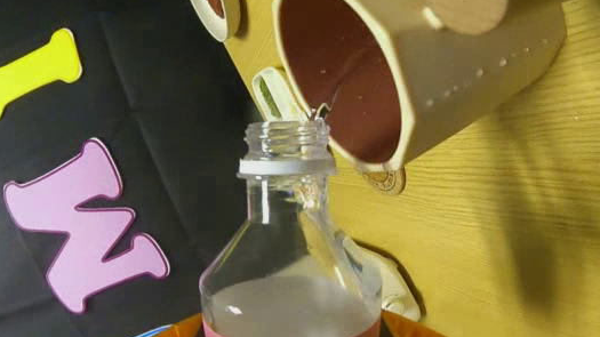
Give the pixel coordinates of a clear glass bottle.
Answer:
(289, 274)

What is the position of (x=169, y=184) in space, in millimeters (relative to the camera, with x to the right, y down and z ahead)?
(-262, 38, 723)

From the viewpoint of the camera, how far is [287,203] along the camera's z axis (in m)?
0.113

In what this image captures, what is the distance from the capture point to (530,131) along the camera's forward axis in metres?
0.186

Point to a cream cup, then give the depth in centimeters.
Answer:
(472,63), 10.4 centimeters

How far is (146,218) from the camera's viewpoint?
70.8cm

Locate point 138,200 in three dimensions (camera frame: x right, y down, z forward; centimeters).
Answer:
(-32.6, 7.5, 70.8)

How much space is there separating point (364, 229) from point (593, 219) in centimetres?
32.1

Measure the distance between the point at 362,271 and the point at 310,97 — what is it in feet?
0.310

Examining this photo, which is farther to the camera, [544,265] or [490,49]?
[544,265]

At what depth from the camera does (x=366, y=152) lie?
148mm

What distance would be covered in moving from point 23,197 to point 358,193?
2.339 feet

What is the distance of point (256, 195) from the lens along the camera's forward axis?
11.4 cm

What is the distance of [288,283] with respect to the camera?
0.104 m

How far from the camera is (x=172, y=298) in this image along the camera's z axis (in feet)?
2.294

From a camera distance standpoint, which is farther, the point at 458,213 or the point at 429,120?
the point at 458,213

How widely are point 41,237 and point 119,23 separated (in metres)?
0.580

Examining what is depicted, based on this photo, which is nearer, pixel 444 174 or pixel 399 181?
pixel 444 174

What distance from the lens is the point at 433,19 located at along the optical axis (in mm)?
95
